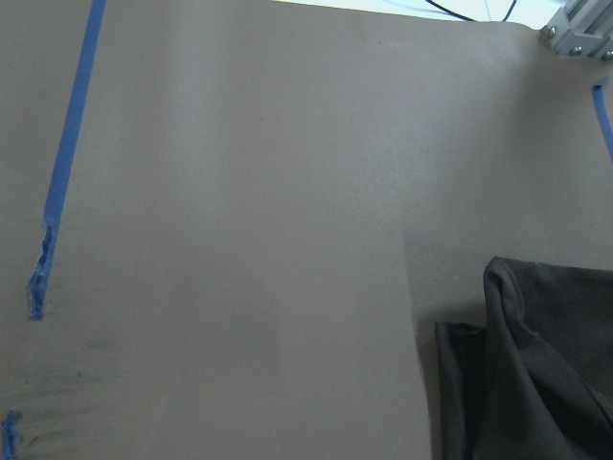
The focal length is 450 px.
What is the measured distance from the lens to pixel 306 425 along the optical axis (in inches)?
9.38

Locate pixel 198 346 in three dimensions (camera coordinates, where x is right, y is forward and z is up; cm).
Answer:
(-6.0, 24.5, -6.3)

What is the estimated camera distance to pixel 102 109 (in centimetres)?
29.4

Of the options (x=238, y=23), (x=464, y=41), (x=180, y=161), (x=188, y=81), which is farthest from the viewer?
(x=464, y=41)

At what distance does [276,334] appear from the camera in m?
0.254

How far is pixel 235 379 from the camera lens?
24.2cm

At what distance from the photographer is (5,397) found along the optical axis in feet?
0.725

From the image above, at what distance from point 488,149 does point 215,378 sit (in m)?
0.249

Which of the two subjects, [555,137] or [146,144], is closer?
[146,144]

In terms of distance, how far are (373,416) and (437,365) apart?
0.164 ft

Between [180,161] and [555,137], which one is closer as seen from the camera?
[180,161]

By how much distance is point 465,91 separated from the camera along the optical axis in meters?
0.351

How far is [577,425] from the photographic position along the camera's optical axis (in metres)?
0.255

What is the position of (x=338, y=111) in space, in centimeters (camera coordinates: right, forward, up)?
(2.3, 32.4, 8.8)

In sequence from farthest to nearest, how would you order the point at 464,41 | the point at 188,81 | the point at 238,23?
the point at 464,41, the point at 238,23, the point at 188,81

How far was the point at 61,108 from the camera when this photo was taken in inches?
11.39

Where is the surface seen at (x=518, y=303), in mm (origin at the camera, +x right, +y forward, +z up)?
(130, 274, -43)

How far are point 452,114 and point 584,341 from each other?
0.182 meters

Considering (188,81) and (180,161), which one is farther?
(188,81)

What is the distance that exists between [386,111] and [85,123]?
208mm

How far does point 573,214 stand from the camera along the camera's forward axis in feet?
1.054

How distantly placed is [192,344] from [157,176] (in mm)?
108

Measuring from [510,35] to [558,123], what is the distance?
91 millimetres
